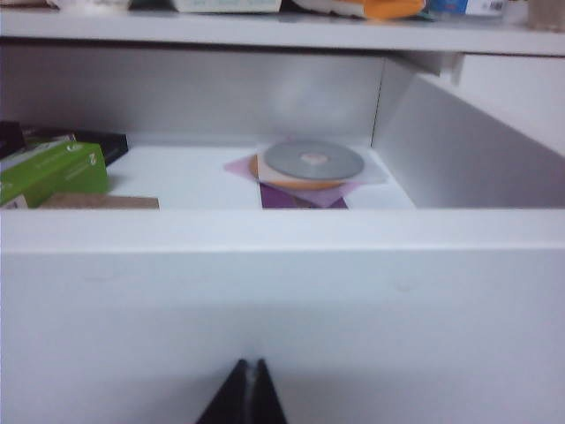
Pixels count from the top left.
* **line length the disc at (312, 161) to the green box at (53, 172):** 255 mm
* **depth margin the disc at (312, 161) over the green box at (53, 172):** 144 mm
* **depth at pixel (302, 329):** 91 mm
